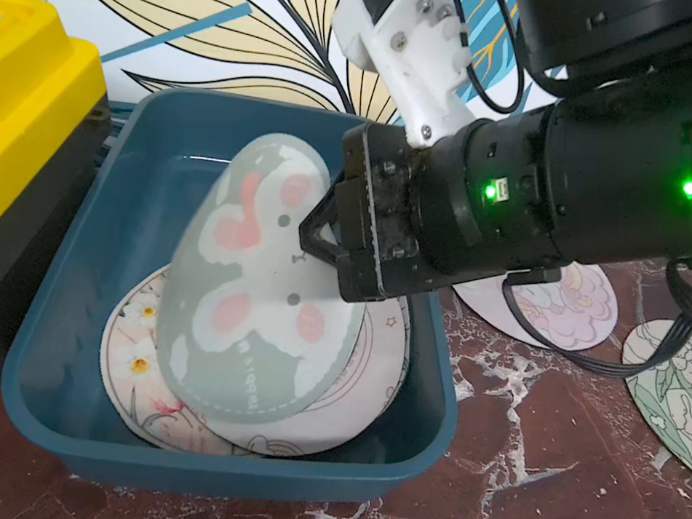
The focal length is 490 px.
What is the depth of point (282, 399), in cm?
29.3
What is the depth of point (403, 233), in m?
0.203
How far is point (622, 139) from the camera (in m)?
0.147
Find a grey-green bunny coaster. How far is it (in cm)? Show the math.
Pixel: (260, 301)
Edge pixels: (220, 176), (283, 417)
Apparent size = √((283 - 220)² + (417 - 176)²) = 249 px
Actual size ≈ 15.0 cm
Depth = focal length · actual size / apparent size = 490 · 15.0 / 249 = 29.5 cm
